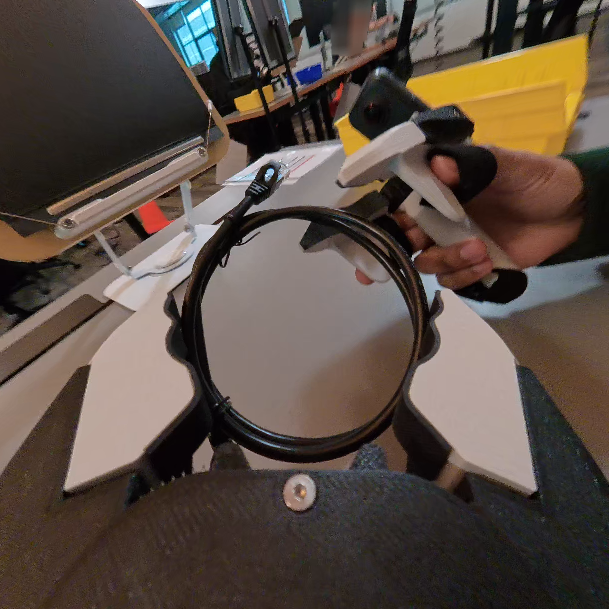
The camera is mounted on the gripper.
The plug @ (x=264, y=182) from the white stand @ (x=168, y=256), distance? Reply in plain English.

Close to 41.8 cm.

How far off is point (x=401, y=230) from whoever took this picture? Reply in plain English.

About 21.0 cm.

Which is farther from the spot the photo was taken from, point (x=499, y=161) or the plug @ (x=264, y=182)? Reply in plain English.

Probably point (x=499, y=161).

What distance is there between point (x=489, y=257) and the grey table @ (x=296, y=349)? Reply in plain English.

Estimated: 17.0 cm.

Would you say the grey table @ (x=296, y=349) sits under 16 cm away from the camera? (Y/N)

N.

